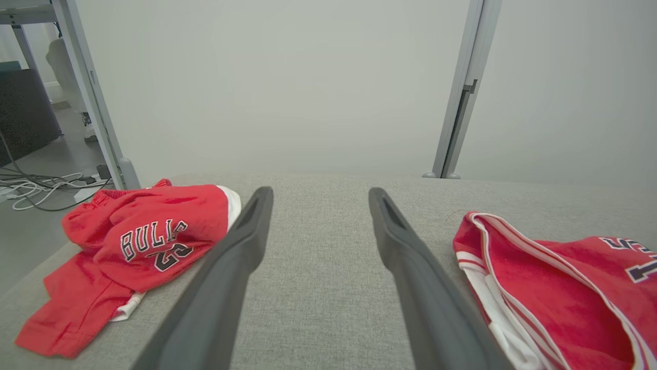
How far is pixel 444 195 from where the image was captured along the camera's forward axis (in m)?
0.380

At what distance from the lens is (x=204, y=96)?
0.682m

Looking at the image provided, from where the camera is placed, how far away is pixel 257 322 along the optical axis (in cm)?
19.8

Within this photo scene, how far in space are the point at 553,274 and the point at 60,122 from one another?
284.7 cm

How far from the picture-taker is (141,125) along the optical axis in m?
0.736

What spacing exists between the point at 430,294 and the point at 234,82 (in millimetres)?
715

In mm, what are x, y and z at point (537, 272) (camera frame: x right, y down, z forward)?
(180, 81, 211)

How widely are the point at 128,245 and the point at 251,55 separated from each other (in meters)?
0.555

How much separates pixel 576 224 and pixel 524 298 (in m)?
0.203

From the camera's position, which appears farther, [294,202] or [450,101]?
[450,101]

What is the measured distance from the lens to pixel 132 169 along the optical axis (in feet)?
2.652

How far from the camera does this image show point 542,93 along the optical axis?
617 millimetres

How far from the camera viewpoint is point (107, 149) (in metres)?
0.850

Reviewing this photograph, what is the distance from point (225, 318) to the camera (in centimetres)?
6.2

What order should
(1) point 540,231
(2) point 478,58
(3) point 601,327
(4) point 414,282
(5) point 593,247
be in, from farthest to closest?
(2) point 478,58 > (1) point 540,231 > (5) point 593,247 > (3) point 601,327 > (4) point 414,282

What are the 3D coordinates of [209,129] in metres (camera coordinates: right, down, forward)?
(-0.347, -0.143, 0.726)

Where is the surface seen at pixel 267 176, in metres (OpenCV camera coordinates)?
(-0.106, -0.003, 0.435)

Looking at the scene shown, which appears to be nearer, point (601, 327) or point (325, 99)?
point (601, 327)

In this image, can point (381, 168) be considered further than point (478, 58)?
Yes

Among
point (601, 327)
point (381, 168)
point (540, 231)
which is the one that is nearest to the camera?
point (601, 327)

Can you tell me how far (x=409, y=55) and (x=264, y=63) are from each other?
0.359 metres

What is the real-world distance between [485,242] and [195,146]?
30.64 inches

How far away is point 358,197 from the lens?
37.0 cm
